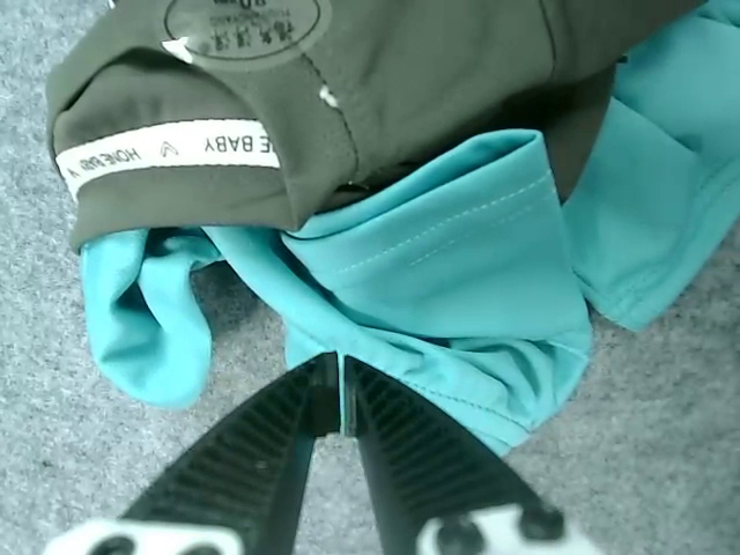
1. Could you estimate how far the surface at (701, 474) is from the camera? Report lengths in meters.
About 0.216 meters
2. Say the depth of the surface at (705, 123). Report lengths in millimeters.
About 159 millimeters
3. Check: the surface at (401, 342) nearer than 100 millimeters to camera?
No
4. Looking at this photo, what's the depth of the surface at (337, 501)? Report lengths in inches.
About 9.2 inches
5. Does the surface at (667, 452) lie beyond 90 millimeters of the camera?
Yes
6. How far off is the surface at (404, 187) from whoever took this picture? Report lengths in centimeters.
About 12.5 centimeters
